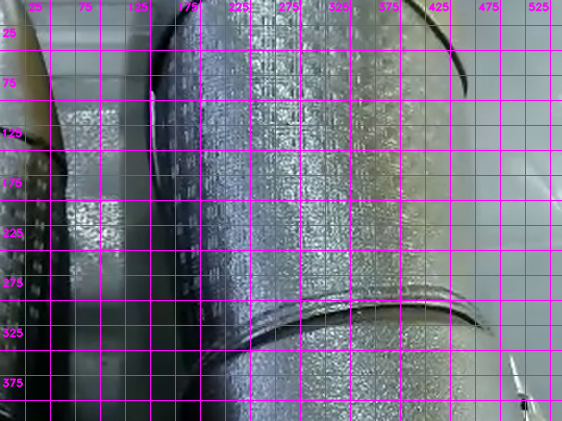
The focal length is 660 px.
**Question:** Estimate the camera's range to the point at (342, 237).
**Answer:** 115 millimetres

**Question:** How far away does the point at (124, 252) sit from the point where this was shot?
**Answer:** 198 millimetres

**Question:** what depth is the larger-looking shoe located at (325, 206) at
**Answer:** 118 millimetres

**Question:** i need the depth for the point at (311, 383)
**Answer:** 100 millimetres

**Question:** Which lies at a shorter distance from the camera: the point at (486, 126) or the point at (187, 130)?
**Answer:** the point at (187, 130)

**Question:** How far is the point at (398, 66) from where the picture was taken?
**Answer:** 138 millimetres

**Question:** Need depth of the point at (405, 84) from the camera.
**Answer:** 137 millimetres

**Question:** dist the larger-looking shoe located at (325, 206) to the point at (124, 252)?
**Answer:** 98 millimetres

